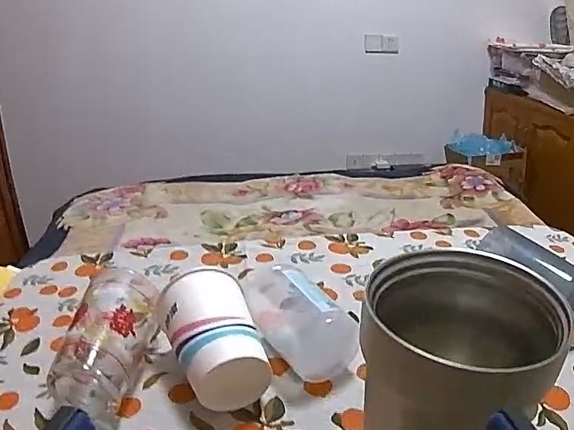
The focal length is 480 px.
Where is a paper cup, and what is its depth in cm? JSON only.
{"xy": [211, 330], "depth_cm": 29.8}
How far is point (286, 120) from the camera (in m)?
2.21
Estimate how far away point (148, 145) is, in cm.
215.5
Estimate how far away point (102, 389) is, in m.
0.28
